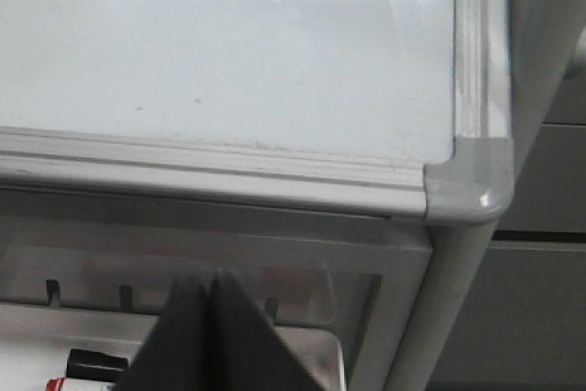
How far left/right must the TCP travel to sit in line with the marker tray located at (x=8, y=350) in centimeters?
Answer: Left 10.9 cm.
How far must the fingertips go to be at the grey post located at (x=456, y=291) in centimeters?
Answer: 21.7 cm.
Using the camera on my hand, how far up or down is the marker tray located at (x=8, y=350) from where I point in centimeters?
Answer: Down 15.0 cm.
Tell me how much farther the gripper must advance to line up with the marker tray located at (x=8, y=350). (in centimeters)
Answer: 18.5 cm.
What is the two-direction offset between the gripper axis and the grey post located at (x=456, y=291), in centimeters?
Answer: Right 12.0 cm and down 9.5 cm.
